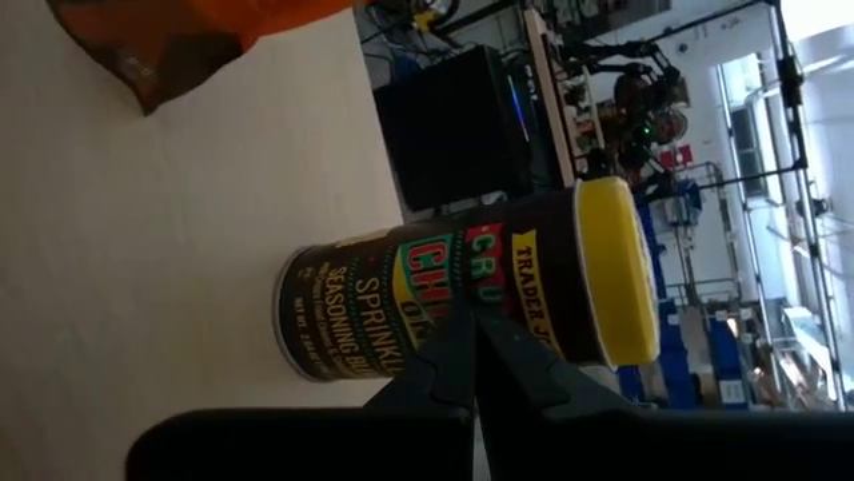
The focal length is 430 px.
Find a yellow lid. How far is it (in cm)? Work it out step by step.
Position in the image: (611, 241)
Edge pixels: (599, 179), (637, 364)
Apparent size = √((637 - 599)² + (364 - 179)²) = 189 px
Physical size ≈ 4.6 cm
Depth = focal length × physical size / apparent size = 430 × 4.6 / 189 = 10.5 cm
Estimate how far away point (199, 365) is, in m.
0.118
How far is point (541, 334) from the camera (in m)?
0.104
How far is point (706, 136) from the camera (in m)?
3.262
